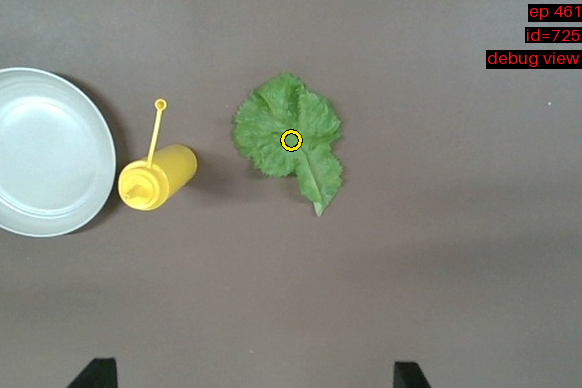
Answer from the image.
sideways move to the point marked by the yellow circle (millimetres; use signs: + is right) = +15
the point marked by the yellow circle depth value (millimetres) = 554
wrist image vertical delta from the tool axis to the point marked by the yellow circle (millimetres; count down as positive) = -85
